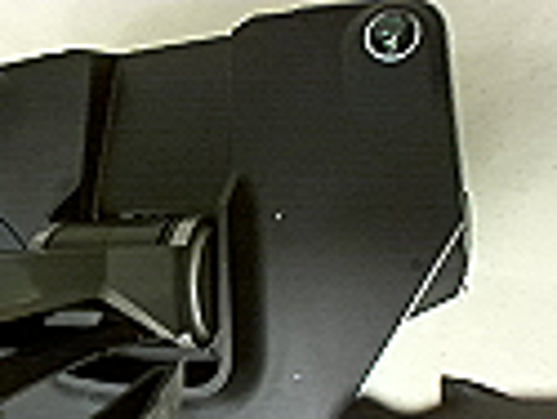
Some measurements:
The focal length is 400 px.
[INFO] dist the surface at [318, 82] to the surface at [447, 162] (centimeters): 15
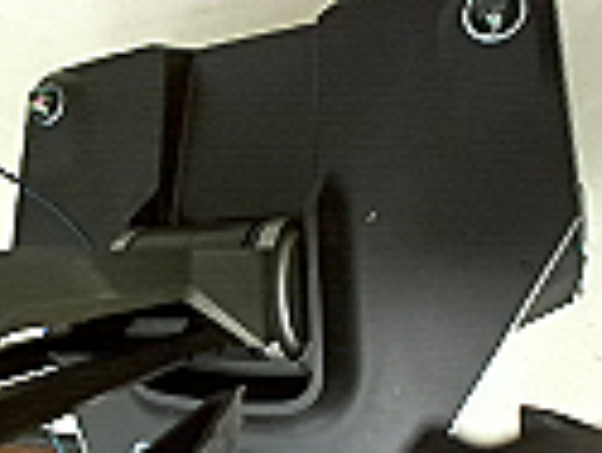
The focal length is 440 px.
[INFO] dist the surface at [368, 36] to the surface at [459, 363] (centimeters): 32
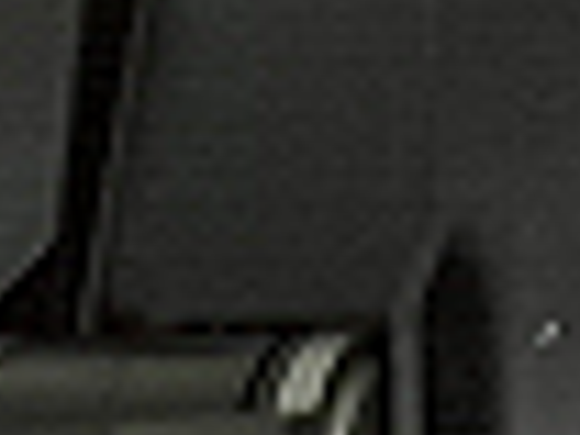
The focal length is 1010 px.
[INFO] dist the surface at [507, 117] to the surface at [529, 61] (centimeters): 3
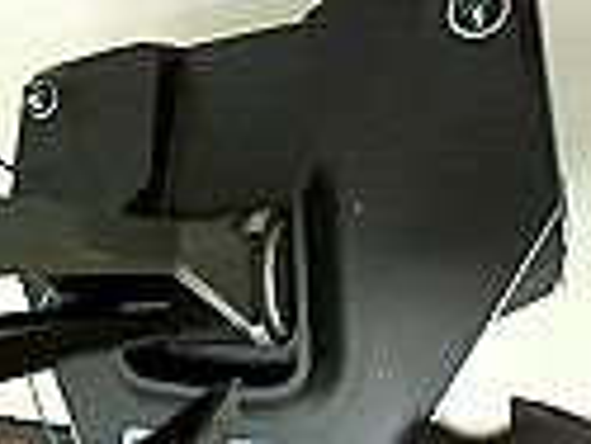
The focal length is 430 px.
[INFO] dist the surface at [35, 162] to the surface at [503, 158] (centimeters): 56
